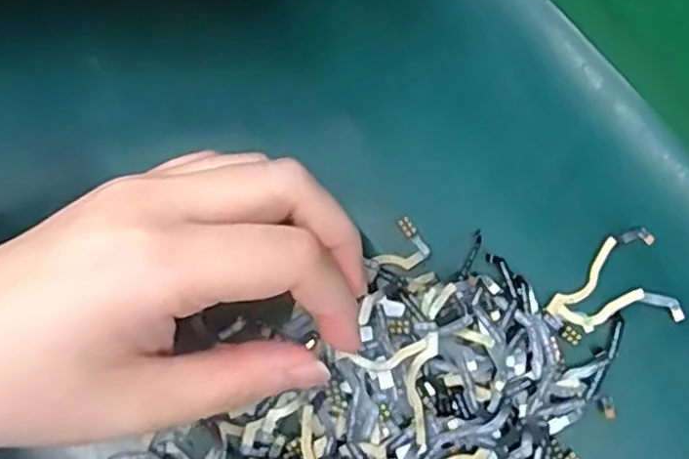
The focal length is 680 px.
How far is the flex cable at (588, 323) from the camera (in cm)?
25.4
